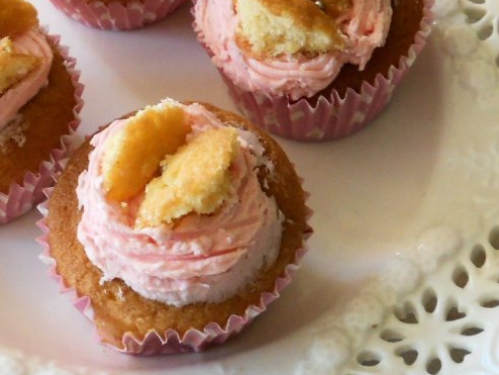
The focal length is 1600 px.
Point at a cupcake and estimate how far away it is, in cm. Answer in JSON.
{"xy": [174, 226], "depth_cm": 39.3}
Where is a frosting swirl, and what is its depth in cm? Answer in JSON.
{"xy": [350, 21], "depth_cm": 43.6}
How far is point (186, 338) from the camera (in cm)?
40.6
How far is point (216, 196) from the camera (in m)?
0.394
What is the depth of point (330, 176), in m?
0.450
